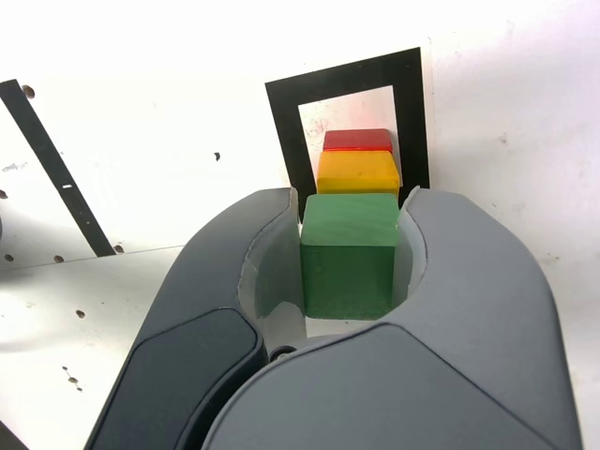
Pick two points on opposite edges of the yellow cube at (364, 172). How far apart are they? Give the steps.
Real size ~ 3.9 cm
Endpoints: (318, 171), (398, 173)
Size in pixels = sqrt((398 - 318)**2 + (173 - 171)**2) = 80 px
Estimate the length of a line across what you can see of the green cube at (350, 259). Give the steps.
Real size ~ 4.9 cm
Endpoints: (350, 194), (350, 318)
Size in pixels = 318 - 194 = 124 px
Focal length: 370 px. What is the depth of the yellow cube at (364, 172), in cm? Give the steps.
Distance = focal length * real size / size in pixels = 370 * 3.9 / 80 = 18.0 cm
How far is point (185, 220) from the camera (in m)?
0.296
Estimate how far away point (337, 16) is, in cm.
21.3
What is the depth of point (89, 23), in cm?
23.0
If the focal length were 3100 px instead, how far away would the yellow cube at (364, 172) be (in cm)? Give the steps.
Distance = focal length * real size / size in pixels = 3100 * 3.9 / 80 = 151.1 cm
